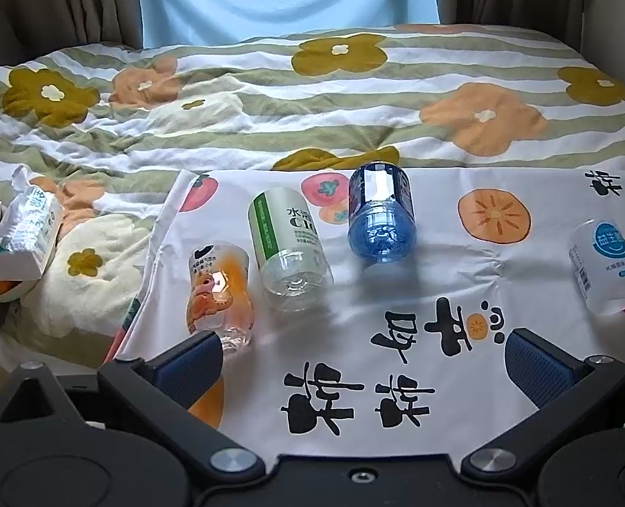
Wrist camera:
Of the surface at (471, 424) and the surface at (285, 111), which is a longer way from the camera?
Answer: surface at (285, 111)
depth from camera for the surface at (376, 135)
I need it in mm.
Answer: 897
Is the separation between the surface at (613, 293) and the camera under 610 mm? Return a boolean.
Answer: True
